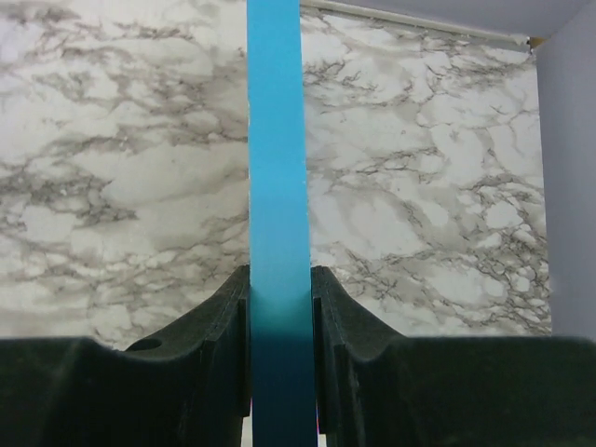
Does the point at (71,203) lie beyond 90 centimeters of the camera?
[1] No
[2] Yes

1

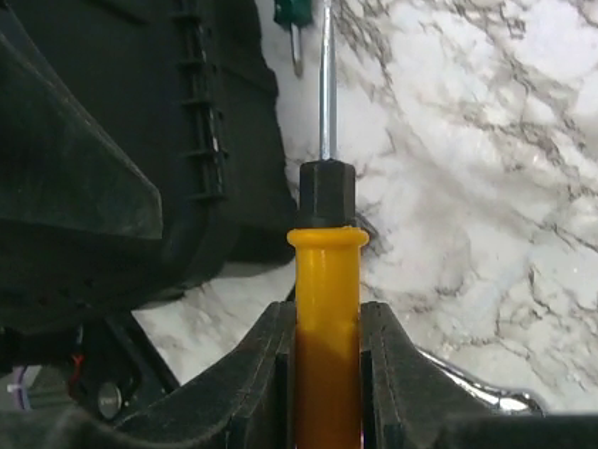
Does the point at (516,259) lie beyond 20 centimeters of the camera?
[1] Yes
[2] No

1

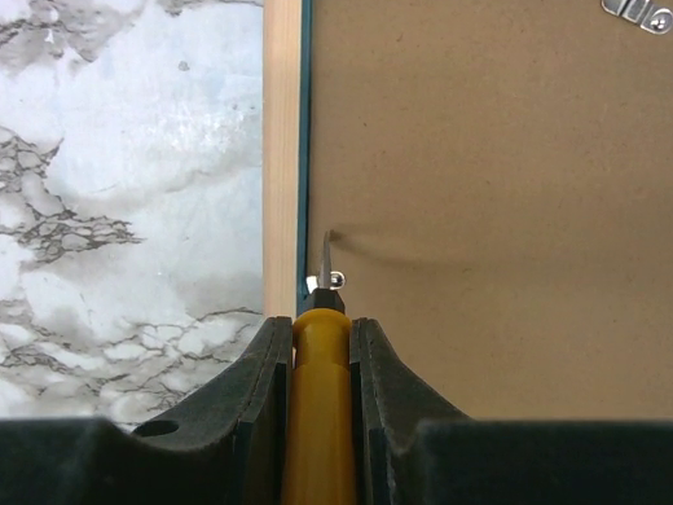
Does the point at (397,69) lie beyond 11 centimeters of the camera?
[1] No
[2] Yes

2

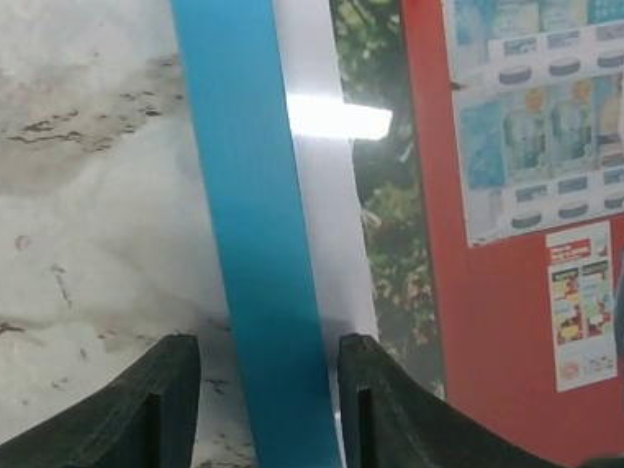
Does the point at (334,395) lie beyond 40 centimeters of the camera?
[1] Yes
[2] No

2

